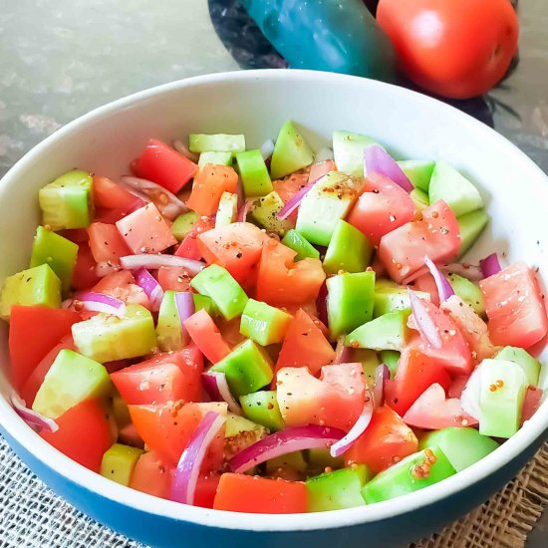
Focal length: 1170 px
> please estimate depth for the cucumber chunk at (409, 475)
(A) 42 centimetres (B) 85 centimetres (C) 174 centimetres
(A) 42 centimetres
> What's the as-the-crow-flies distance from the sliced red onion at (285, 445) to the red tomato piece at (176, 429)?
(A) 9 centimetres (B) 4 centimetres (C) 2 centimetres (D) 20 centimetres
(B) 4 centimetres
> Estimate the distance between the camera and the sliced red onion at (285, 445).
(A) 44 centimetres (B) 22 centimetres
(A) 44 centimetres
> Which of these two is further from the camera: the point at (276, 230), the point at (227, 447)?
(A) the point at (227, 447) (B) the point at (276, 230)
(B) the point at (276, 230)
